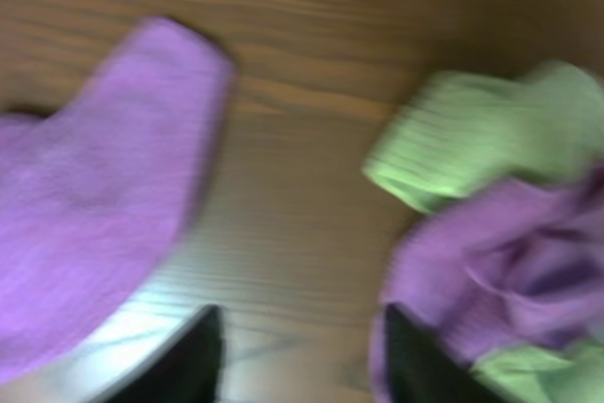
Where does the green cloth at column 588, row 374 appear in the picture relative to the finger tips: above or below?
Below
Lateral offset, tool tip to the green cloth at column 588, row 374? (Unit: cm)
21.9 cm right
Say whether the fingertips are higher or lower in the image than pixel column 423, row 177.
Lower
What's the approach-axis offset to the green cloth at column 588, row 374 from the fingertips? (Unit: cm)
Roughly 12.7 cm
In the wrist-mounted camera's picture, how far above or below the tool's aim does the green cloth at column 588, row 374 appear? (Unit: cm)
16.9 cm down
